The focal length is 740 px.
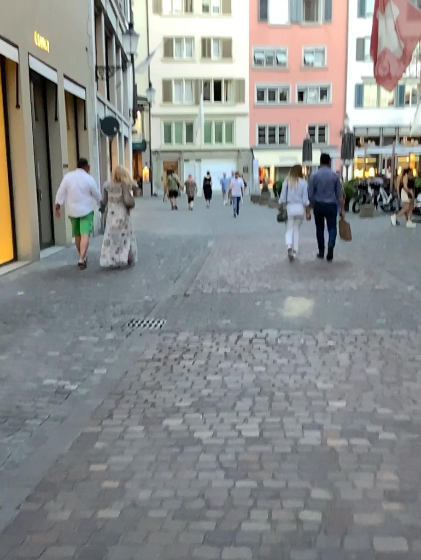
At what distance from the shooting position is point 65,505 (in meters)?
3.02

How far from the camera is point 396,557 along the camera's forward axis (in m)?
2.51

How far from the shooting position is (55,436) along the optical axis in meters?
3.86

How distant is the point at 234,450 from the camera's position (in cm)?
356

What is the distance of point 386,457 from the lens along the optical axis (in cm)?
342

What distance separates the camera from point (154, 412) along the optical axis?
13.7 feet

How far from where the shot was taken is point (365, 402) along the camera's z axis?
13.8ft

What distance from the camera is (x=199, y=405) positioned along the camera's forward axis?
4246 mm

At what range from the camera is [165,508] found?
294 cm
